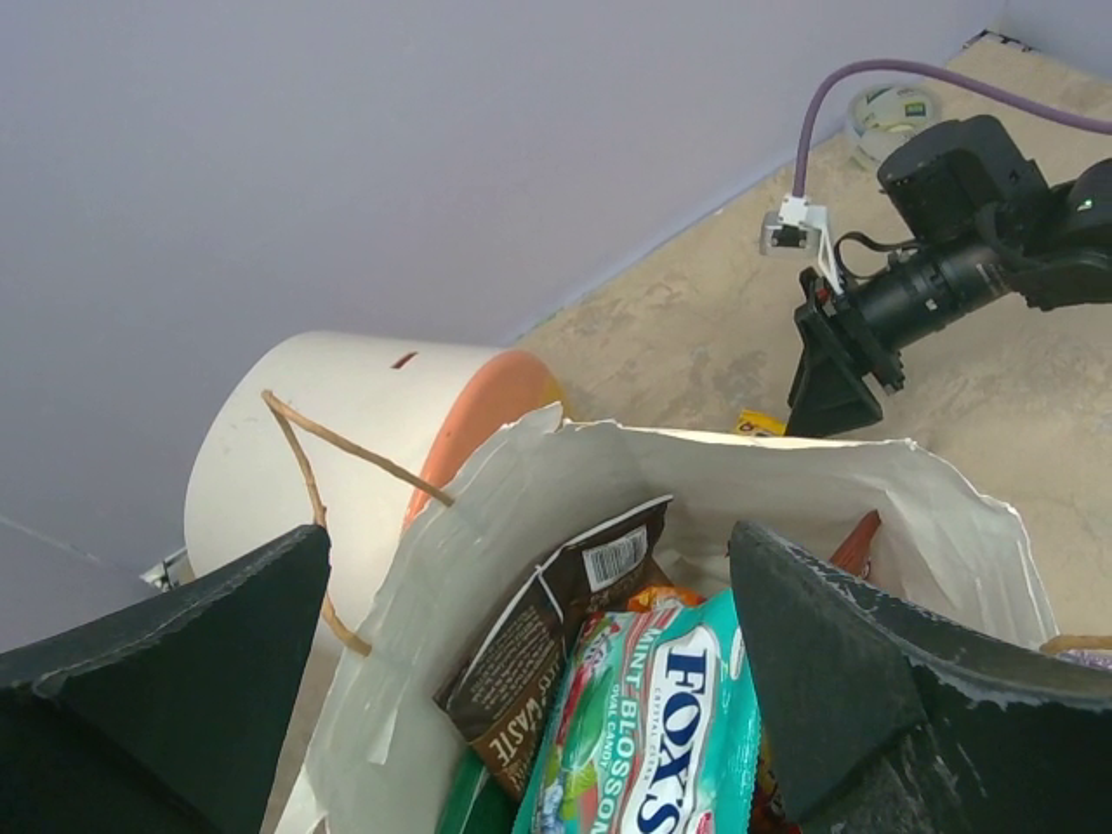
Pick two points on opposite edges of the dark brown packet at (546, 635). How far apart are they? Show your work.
Physical size ~ 14.3 cm
Edges: (475, 753), (620, 515)
Apparent size = sqrt((620 - 475)**2 + (753 - 515)**2) = 279 px
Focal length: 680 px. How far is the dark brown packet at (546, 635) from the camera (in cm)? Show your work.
Distance = focal length * physical size / apparent size = 680 * 14.3 / 279 = 34.9 cm
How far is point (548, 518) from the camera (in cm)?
36.0
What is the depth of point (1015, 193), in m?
0.397
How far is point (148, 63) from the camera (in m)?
0.428
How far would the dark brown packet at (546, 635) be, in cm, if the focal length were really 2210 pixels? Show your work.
Distance = focal length * physical size / apparent size = 2210 * 14.3 / 279 = 113.3 cm
